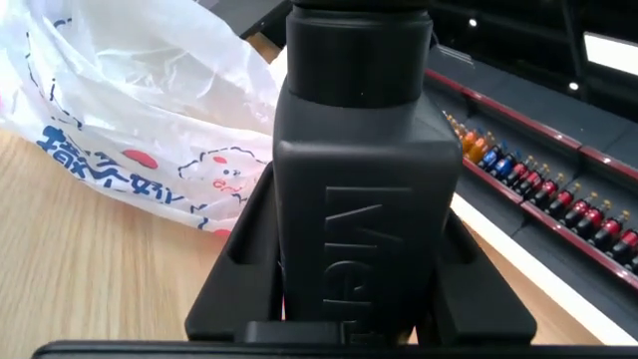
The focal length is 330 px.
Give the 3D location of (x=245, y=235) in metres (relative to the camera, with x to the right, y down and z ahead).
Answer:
(-0.019, 0.015, 0.088)

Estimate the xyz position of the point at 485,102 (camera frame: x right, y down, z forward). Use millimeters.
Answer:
(1137, -518, 2176)

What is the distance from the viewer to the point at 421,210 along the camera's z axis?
6.6 cm

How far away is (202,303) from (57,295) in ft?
0.506

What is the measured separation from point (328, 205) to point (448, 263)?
0.123ft

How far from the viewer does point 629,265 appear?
1434 mm

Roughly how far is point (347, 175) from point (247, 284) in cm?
3.5

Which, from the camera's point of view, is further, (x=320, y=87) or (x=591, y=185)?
(x=591, y=185)

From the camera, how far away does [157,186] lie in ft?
0.789

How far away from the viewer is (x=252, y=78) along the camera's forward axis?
43.1 cm

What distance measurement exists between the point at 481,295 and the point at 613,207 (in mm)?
2069

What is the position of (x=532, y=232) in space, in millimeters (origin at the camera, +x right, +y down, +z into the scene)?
(1199, 300, 1791)

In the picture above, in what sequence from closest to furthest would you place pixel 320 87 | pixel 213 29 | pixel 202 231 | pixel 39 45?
pixel 320 87
pixel 39 45
pixel 202 231
pixel 213 29

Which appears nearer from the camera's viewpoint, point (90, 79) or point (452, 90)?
point (90, 79)

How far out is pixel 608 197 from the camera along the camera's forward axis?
161.1cm

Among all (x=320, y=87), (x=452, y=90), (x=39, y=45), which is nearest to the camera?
(x=320, y=87)

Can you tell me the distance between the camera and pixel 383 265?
0.073 metres

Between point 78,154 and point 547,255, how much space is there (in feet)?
6.827

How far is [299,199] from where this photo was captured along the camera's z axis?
2.56 inches

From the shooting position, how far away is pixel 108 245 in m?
0.217

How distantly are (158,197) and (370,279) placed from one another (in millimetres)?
209

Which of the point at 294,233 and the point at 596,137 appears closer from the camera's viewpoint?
the point at 294,233

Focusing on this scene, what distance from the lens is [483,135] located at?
2173mm
